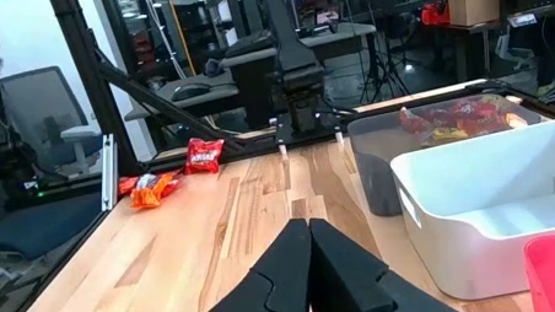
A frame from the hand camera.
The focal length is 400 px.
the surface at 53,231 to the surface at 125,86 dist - 1.064 m
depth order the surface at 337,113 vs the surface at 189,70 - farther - the surface at 189,70
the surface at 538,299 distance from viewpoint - 0.244 m
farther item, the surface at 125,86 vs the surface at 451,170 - the surface at 125,86
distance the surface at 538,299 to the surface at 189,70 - 3.435 m
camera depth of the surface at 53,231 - 1.514 m
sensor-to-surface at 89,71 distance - 0.718 m
